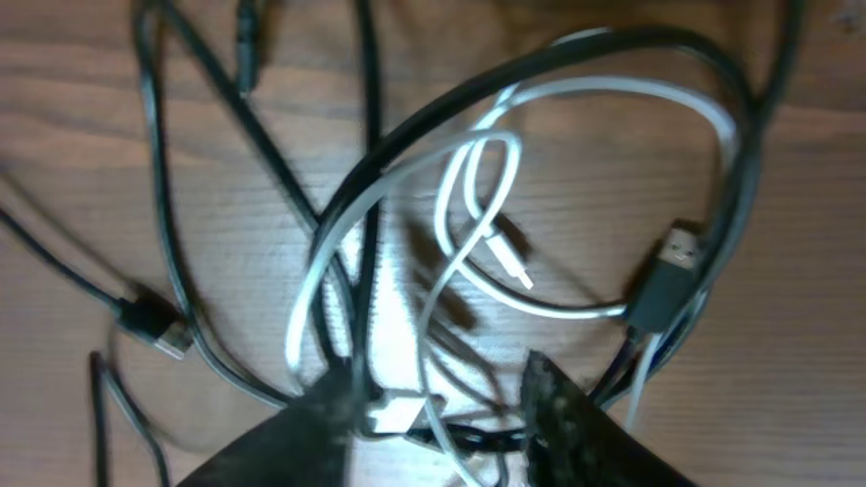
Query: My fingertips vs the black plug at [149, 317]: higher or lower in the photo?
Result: Lower.
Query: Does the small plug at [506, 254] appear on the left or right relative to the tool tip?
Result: Right.
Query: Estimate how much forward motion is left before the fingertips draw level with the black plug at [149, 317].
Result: 83 mm.
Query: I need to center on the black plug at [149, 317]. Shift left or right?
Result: Left.
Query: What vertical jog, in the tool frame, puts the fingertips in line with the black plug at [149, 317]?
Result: 35 mm down.
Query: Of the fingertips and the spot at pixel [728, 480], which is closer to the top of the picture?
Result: The fingertips.
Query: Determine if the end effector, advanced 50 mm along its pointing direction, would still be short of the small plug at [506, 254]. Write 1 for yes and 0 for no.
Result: 1
